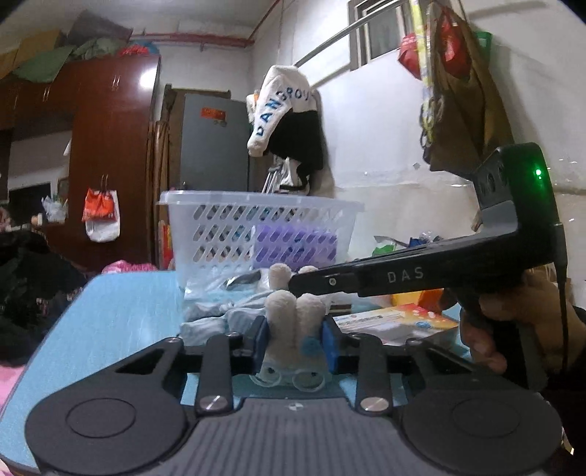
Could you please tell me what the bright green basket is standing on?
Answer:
The basket is white; it's on the table.
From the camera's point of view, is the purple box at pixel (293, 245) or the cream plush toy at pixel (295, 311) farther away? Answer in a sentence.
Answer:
Between the cream plush toy at pixel (295, 311) and the purple box at pixel (293, 245), the object deeper in the scene is the purple box.
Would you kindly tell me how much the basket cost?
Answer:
Sorry, the photo can't show its price.
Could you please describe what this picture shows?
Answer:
A black gripper is around a soft cream-coloured object over a light blue table with a white perforated basket and other items, while a hand at the right holds a black device and cabinets and hanging bags are visible behind.
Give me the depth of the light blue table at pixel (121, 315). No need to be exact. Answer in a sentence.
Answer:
The light blue table at pixel (121, 315) sits 255 mm from the camera.
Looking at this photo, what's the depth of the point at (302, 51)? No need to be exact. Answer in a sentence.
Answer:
From where the picture was taken, the point at (302, 51) is about 1660 mm away.
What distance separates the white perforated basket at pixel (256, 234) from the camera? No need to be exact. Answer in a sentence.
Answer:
From the lens, the white perforated basket at pixel (256, 234) is about 343 mm away.
